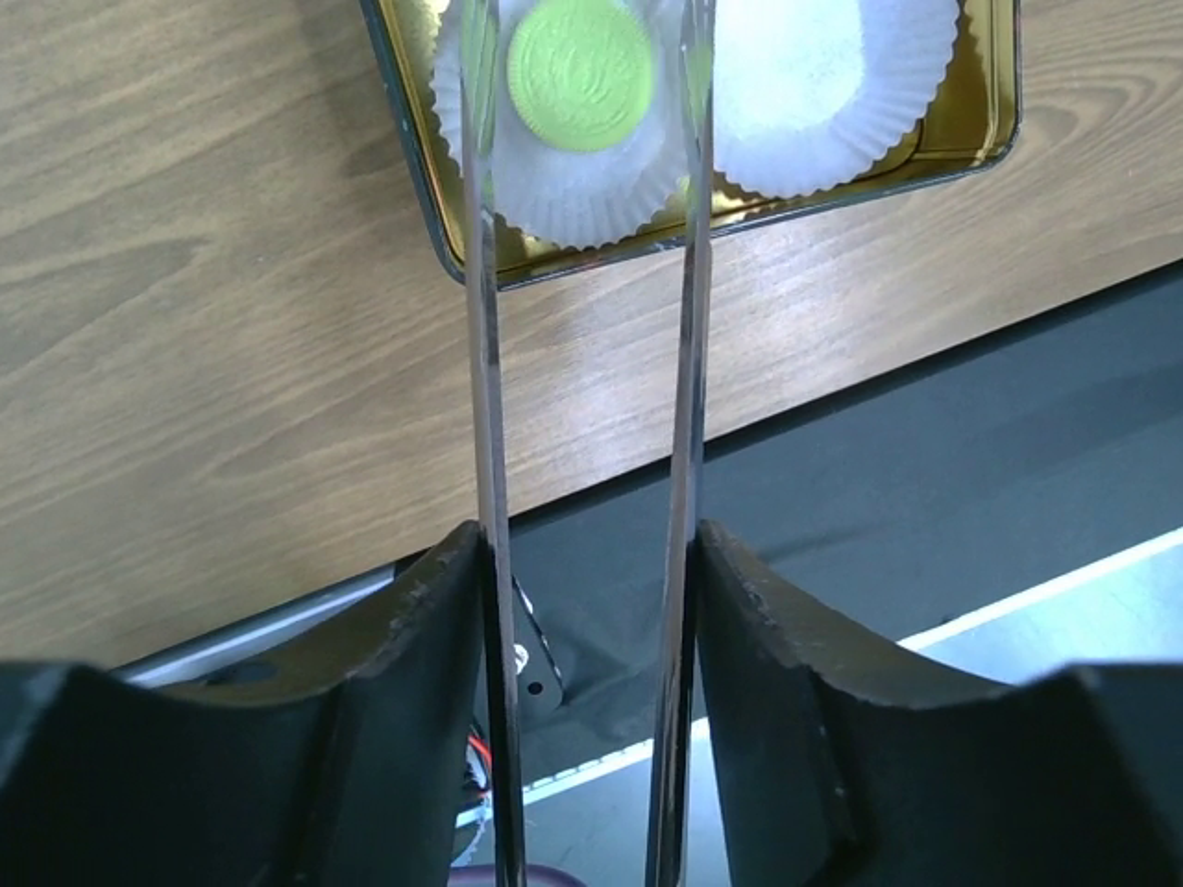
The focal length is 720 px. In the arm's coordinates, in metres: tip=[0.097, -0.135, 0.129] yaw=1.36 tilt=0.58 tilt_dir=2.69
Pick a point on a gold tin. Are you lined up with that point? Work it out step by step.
Gold tin: pixel (967, 133)
Where the gripper would land: (539, 392)
Offset right in the image ≈ 0.128 m
Offset up in the image ≈ 0.086 m
Image right, in the arm's axes = (cos(yaw), sin(yaw)) = (cos(1.36), sin(1.36)) = (0.209, 0.978)
Image up, in the arm's axes = (-sin(yaw), cos(yaw)) = (-0.978, 0.209)
Move = offset right × image right + offset up × image up = 0.128 × (0.209, 0.978) + 0.086 × (-0.978, 0.209) = (-0.057, 0.143) m
Target = tip + move = (0.097, -0.135) + (-0.057, 0.143) = (0.040, 0.008) m
Length of the move = √((-0.057)² + 0.143²) = 0.154 m
Lined up (within 0.02 m)? 0.154 ≥ 0.02, so no
